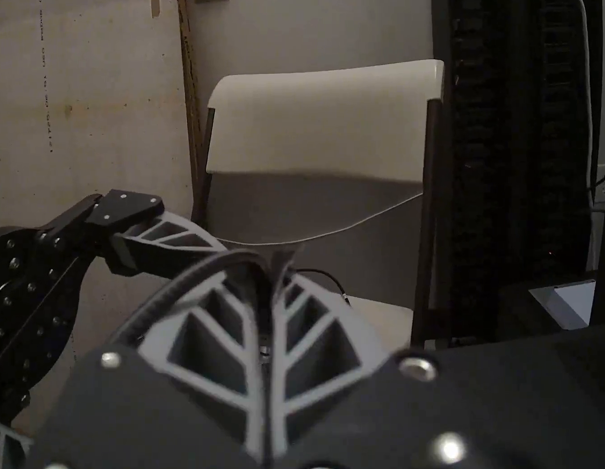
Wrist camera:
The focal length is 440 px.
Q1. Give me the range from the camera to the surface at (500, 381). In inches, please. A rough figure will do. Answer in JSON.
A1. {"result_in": 13}

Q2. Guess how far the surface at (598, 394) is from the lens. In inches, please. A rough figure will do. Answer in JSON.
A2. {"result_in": 12}

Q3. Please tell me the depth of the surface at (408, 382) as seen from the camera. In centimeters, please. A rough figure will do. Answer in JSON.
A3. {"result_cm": 8}

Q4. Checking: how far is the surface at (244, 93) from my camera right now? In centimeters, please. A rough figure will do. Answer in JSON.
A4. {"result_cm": 87}

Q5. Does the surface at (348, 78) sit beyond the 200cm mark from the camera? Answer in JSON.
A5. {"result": false}

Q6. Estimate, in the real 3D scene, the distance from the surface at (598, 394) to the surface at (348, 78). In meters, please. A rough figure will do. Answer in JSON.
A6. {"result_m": 0.65}

